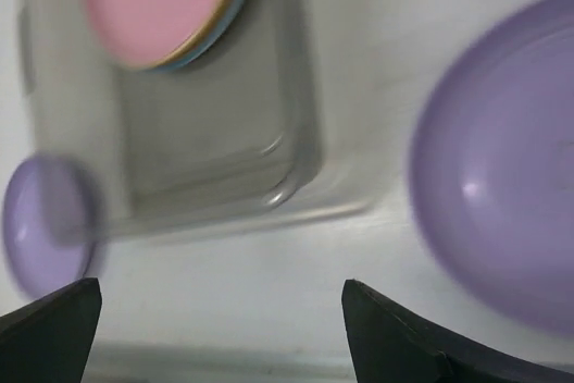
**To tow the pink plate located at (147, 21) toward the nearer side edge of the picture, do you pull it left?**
yes

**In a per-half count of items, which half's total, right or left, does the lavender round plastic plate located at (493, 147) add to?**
right

